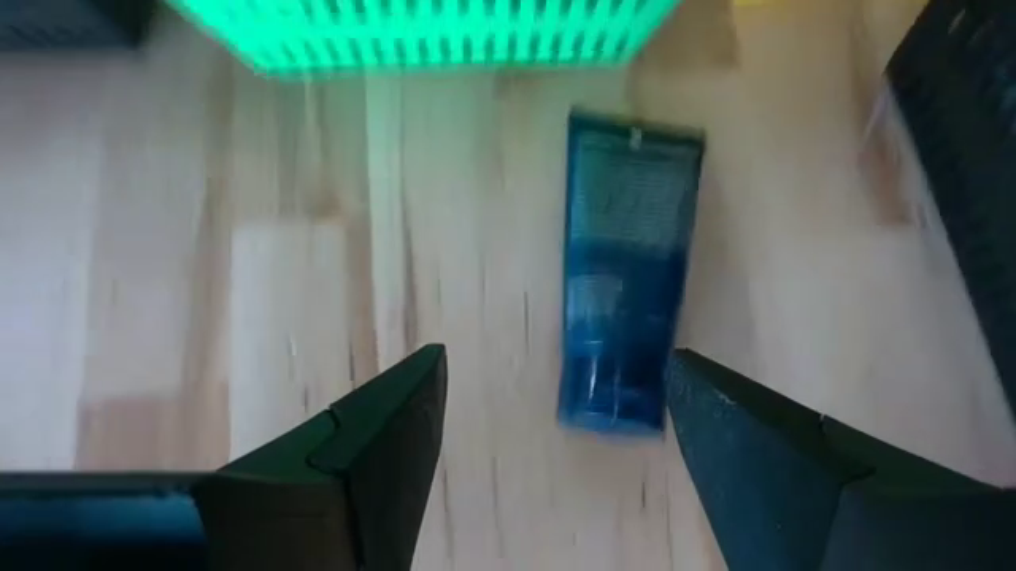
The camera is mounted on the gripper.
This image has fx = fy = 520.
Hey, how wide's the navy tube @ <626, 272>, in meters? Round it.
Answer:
Best guess: 0.03 meters.
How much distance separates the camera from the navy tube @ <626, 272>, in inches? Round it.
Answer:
Around 5 inches.
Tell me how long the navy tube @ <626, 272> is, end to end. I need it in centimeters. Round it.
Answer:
I'd guess 9 centimeters.
